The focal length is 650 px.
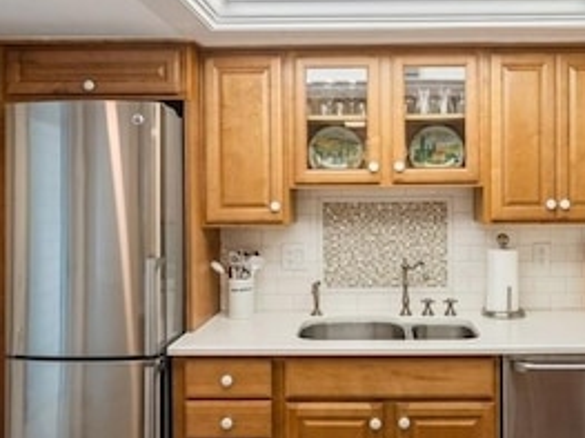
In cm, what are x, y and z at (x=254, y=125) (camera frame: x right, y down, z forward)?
(-16, -42, 292)

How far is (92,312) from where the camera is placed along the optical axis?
8.59ft

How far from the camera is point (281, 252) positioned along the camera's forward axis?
10.7ft

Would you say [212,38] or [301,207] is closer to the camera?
[212,38]

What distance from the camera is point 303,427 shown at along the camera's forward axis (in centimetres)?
259

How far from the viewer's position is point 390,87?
284cm

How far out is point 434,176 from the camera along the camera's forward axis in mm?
2846

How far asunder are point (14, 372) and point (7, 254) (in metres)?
0.45

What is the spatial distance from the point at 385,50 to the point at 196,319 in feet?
4.79

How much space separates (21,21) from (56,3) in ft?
1.08

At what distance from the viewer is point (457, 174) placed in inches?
112

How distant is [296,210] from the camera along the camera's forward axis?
3.25 metres

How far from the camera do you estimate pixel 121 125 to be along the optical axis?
8.58 ft

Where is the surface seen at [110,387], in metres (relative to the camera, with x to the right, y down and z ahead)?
(-0.67, 0.63, 2.61)

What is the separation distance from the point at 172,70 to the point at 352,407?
5.22 feet

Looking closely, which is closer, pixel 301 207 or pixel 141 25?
pixel 141 25

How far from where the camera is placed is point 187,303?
9.61 feet

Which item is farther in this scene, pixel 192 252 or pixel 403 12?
pixel 192 252

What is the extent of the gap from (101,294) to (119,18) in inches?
41.4

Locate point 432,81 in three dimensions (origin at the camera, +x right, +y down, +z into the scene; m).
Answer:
(0.64, -0.63, 2.84)

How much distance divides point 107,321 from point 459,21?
5.91 ft
